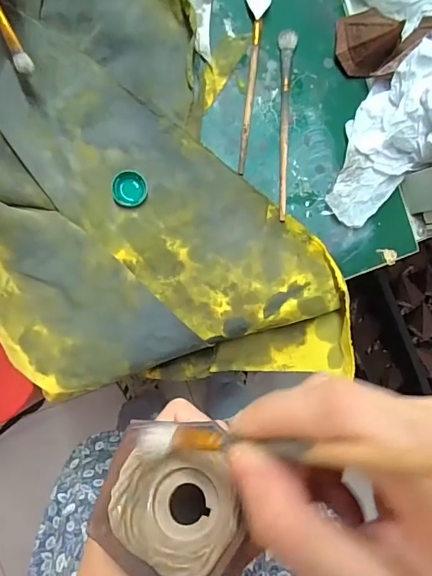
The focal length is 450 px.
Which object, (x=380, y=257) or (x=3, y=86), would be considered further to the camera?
(x=380, y=257)

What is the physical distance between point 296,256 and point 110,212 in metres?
0.187

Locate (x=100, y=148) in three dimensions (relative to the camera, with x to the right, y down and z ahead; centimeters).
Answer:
(-10.7, -12.9, 41.6)

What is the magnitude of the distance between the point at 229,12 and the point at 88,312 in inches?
12.31

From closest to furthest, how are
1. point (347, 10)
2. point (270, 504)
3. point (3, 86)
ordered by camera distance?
1. point (270, 504)
2. point (3, 86)
3. point (347, 10)

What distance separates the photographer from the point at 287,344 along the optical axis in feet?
1.696

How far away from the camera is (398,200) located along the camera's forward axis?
1.526 ft

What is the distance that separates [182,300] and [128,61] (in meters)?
0.229

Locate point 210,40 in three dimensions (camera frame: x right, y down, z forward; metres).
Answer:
(-0.006, -0.235, 0.427)

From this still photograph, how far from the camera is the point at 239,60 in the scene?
1.426ft

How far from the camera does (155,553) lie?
0.179m

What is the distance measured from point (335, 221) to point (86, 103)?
0.872 feet

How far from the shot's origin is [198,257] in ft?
1.457

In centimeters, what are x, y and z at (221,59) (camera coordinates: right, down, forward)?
(0.6, -21.8, 43.0)

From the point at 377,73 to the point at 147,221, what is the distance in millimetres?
258

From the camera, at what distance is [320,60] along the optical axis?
0.447 m

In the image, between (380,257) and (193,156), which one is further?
(380,257)

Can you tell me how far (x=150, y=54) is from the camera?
42.0 centimetres

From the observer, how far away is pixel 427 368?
0.904m

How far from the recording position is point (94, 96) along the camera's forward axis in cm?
41.3

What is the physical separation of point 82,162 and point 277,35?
0.223m

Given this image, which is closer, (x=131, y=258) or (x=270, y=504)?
(x=270, y=504)

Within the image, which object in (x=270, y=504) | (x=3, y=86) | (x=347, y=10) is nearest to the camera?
(x=270, y=504)
